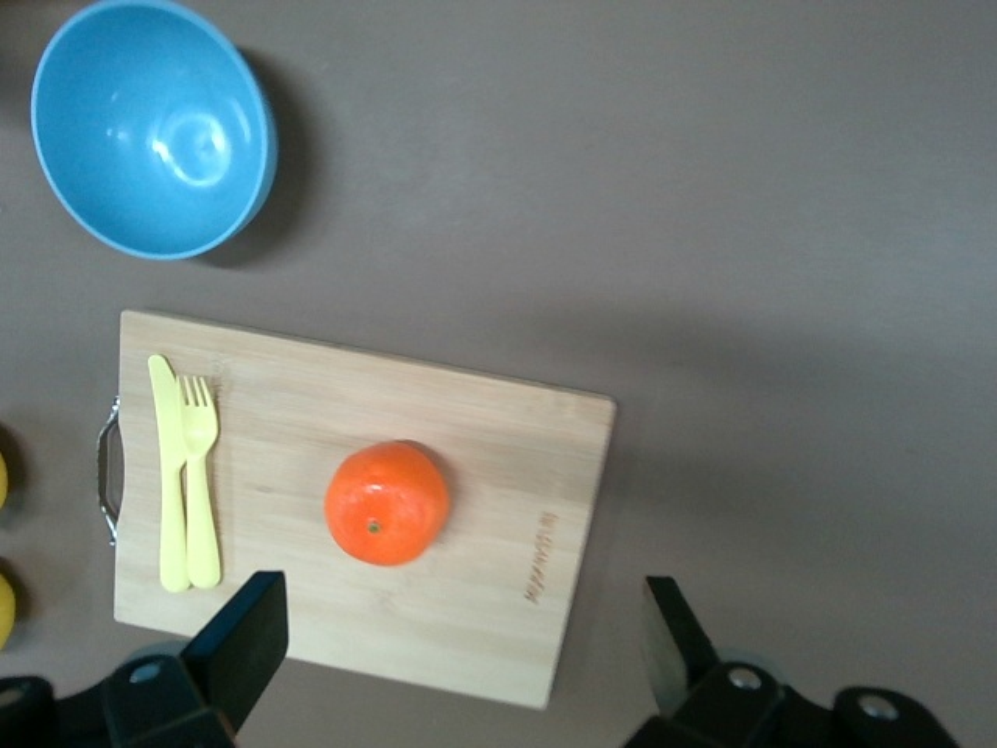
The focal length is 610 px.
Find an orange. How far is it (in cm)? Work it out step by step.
Pixel: (387, 502)
Endpoints: (330, 533), (443, 476)
Size in the image = sqrt((443 - 330)**2 + (533 - 476)**2) = 127 px
Physical size ~ 7.5 cm
Distance from the camera = focal length * physical size / size in the image = 610 * 7.5 / 127 = 36.0 cm
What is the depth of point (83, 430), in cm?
42.9
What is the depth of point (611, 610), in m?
0.435
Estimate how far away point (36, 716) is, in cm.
9.7
